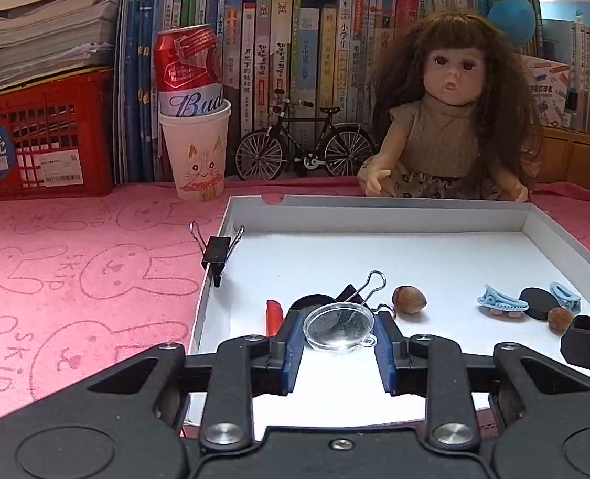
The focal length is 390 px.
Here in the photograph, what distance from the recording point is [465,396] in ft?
0.225

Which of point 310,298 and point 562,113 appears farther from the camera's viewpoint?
point 562,113

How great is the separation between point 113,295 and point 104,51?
281mm

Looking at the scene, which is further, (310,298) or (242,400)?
(310,298)

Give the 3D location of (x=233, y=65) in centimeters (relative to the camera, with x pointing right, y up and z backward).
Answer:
(-7.7, 20.5, -43.0)

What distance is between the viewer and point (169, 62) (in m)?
0.330

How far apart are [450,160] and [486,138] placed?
0.047 metres

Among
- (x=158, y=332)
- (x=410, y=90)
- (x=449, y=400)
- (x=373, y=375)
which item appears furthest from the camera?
(x=410, y=90)

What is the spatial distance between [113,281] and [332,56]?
35.9 cm

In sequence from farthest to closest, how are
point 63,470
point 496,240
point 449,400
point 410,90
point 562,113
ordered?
1. point 562,113
2. point 410,90
3. point 496,240
4. point 449,400
5. point 63,470

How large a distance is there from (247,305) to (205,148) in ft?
0.625

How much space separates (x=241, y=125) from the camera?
0.463 meters

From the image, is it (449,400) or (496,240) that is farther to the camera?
(496,240)

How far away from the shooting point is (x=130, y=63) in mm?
386

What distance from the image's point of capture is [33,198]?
1.377 ft

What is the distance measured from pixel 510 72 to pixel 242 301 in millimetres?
332

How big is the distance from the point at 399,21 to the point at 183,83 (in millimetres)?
269

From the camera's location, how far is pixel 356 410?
0.189 m

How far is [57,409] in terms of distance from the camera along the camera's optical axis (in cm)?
6.1

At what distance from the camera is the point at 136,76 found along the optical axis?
398mm

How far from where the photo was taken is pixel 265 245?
1.077ft

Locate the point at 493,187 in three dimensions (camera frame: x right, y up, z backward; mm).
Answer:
(215, 56, -385)

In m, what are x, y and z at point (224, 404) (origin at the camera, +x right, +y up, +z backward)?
(-0.015, -0.032, -0.072)
